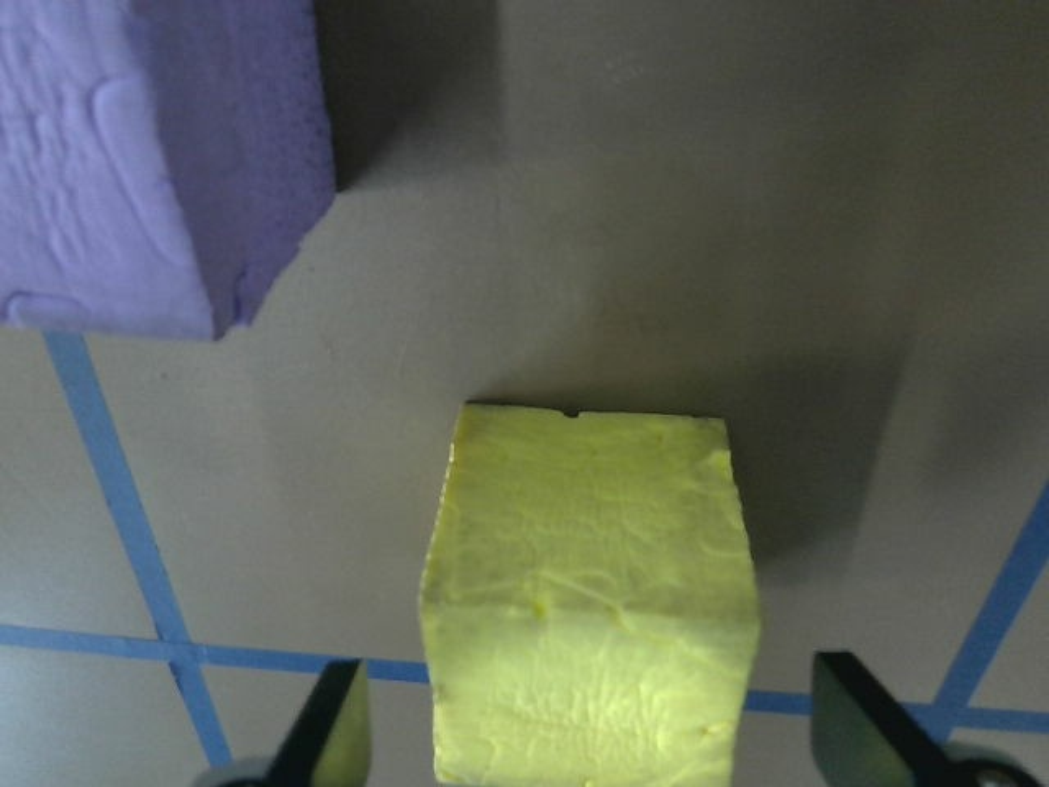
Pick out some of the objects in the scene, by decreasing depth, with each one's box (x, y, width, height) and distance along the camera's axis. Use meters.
yellow foam block: [421, 405, 338, 382]; 0.132 m
purple foam block: [0, 0, 334, 338]; 0.094 m

